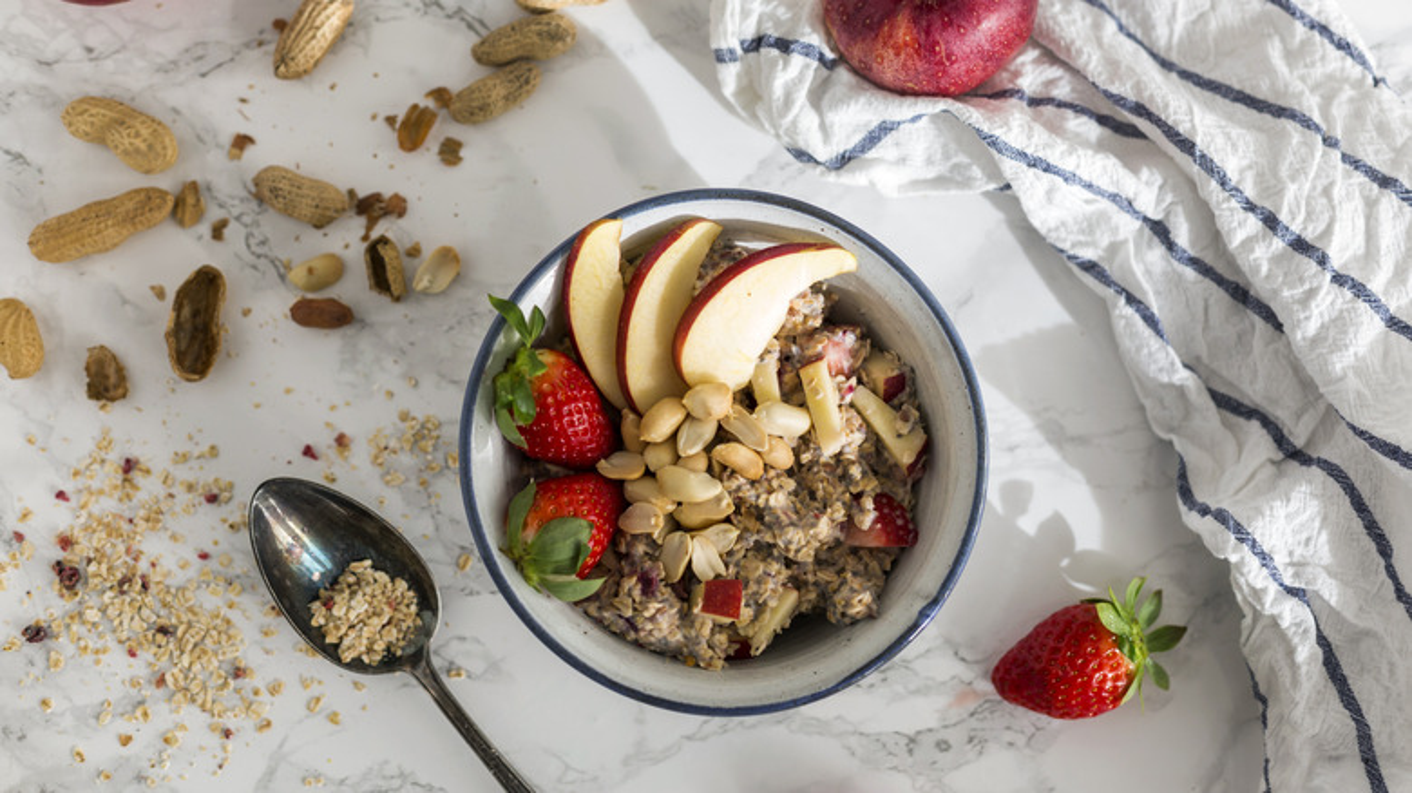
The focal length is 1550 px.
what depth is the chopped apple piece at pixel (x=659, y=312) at 39.1 centimeters
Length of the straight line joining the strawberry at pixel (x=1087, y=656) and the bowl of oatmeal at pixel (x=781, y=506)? 10.1 centimeters
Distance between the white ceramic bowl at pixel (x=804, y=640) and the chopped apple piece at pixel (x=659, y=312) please 9.5 centimeters
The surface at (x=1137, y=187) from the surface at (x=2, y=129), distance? 32.8 centimeters
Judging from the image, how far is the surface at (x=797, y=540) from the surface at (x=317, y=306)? 15.6 centimeters
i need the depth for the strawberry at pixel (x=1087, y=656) 42.5 centimeters
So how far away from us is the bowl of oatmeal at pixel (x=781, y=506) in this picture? 39.4 centimeters
